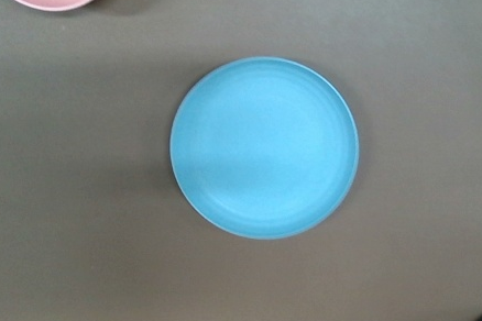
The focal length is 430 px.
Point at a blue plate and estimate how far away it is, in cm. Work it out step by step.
Position in the image: (265, 148)
Edges: (171, 147), (358, 147)
Apparent size = 358 − 171 = 187 px
True size ≈ 20.6 cm
Depth = focal length × true size ÷ apparent size = 430 × 20.6 ÷ 187 = 47.4 cm
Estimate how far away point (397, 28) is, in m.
0.432
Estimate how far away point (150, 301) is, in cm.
54.7
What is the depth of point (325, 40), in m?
0.436
